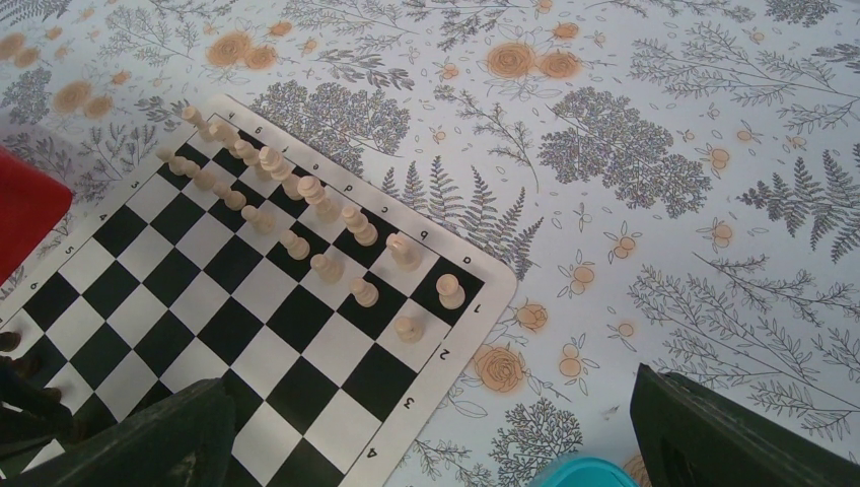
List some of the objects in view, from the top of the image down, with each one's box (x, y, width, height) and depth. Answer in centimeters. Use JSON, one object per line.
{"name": "chessboard", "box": [0, 95, 516, 392], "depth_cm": 30.3}
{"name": "light wooden chess piece", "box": [182, 106, 32, 36], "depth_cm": 36.3}
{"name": "light wooden chess piece", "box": [209, 121, 31, 37], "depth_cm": 34.0}
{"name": "light wooden chess piece", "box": [234, 140, 38, 41], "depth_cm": 33.0}
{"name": "light wooden chess piece", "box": [260, 146, 42, 55], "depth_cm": 31.2}
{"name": "light wooden chess piece", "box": [155, 147, 29, 29], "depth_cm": 38.4}
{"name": "red object", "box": [0, 148, 72, 134], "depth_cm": 35.9}
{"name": "light wooden chess piece", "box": [175, 157, 42, 34], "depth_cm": 36.5}
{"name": "light wooden chess piece", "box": [297, 176, 43, 47], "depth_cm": 32.9}
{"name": "light wooden chess piece", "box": [213, 182, 33, 29], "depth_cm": 34.9}
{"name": "light wooden chess piece", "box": [241, 205, 35, 29], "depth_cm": 33.3}
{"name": "light wooden chess piece", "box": [342, 206, 36, 41], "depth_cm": 29.9}
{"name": "light wooden chess piece", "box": [279, 229, 30, 31], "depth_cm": 32.0}
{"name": "light wooden chess piece", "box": [386, 233, 36, 39], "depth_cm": 28.9}
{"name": "light wooden chess piece", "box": [310, 254, 34, 30], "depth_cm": 30.8}
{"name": "light wooden chess piece", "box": [436, 274, 29, 35], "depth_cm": 28.4}
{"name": "light wooden chess piece", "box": [350, 277, 29, 30], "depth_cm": 29.5}
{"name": "light wooden chess piece", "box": [393, 317, 31, 26], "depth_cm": 28.4}

